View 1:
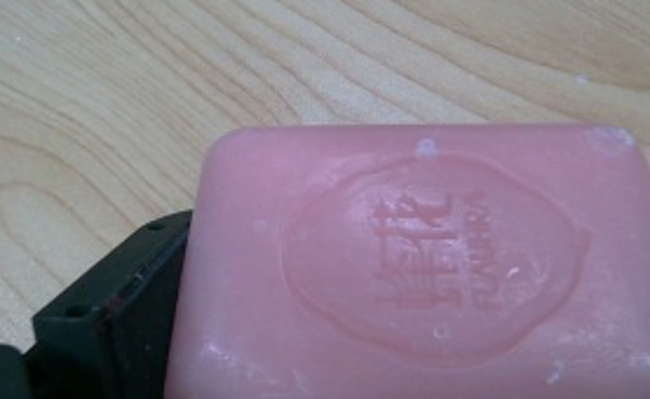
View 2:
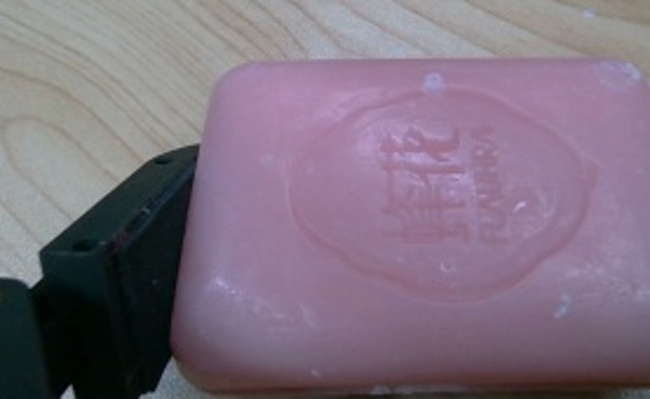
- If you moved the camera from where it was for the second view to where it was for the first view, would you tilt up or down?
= up
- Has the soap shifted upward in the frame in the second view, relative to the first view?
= yes
